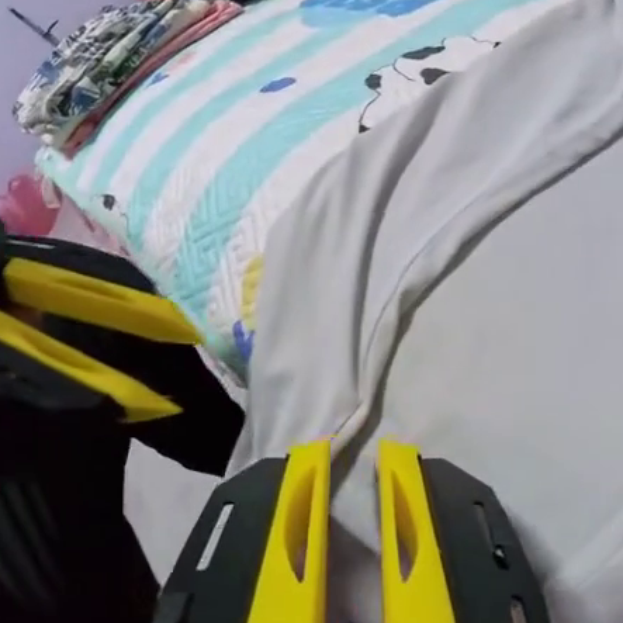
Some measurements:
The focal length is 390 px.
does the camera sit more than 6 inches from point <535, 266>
Yes
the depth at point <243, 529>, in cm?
Approx. 7.8 centimeters
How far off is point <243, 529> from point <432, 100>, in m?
Approx. 0.316 meters
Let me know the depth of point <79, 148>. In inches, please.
Approx. 25.8 inches
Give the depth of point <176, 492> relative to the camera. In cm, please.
Approx. 94.8 centimeters
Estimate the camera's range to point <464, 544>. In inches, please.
Approx. 2.7 inches
